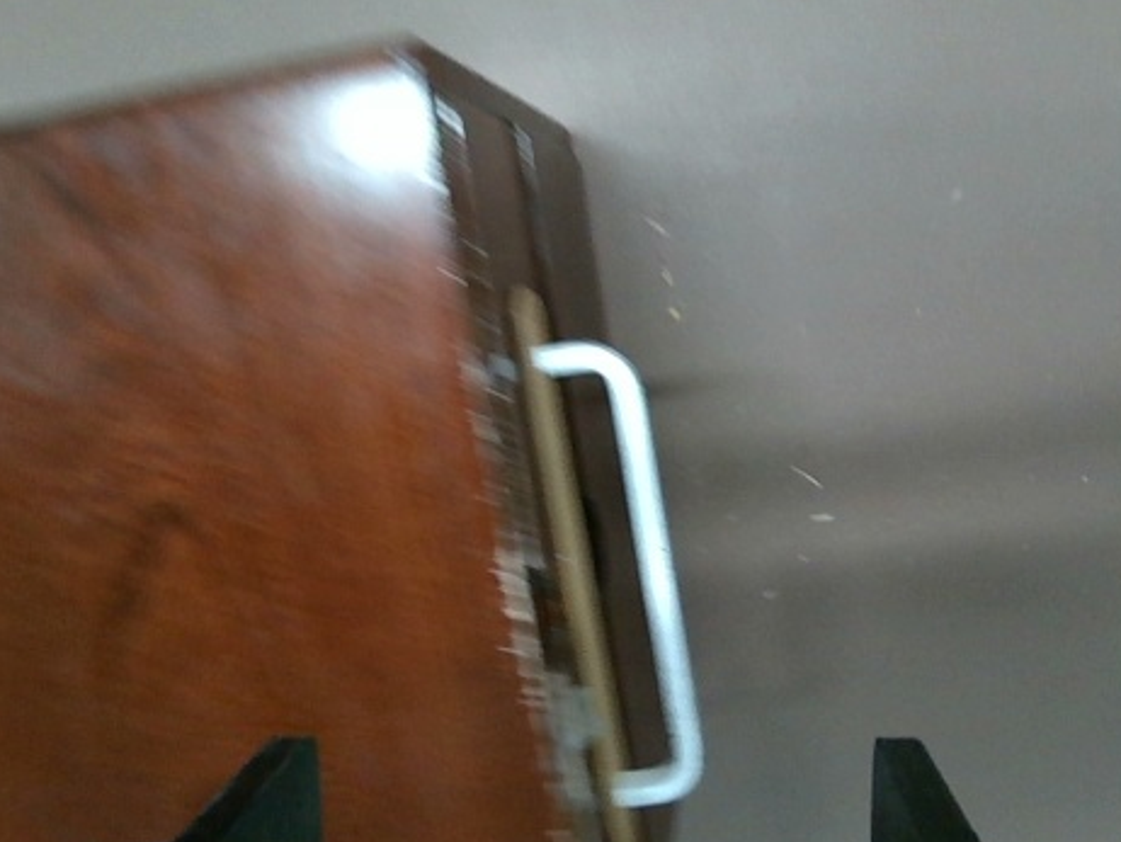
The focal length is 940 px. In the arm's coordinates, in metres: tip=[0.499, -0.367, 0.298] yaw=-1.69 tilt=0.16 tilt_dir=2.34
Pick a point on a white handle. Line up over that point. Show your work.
White handle: pixel (571, 357)
Spot straight below the gripper: (701, 407)
Gap right in the image ~ -0.033 m
Gap up in the image ~ 0.049 m
Image right, in the arm's axes = (cos(yaw), sin(yaw)) = (cos(-1.69), sin(-1.69)) = (-0.119, -0.993)
Image up, in the arm's axes = (-sin(yaw), cos(yaw)) = (0.993, -0.119)
Move = gap right * image right + gap up * image up = -0.033 * (-0.119, -0.993) + 0.049 * (0.993, -0.119) = (0.053, 0.027) m
Target = tip + move = (0.499, -0.367) + (0.053, 0.027) = (0.552, -0.340) m
Distance to move = sqrt(0.053**2 + 0.027**2) = 0.059 m
Lined up to begin with (within 0.02 m)? 0.059 >= 0.02, so no
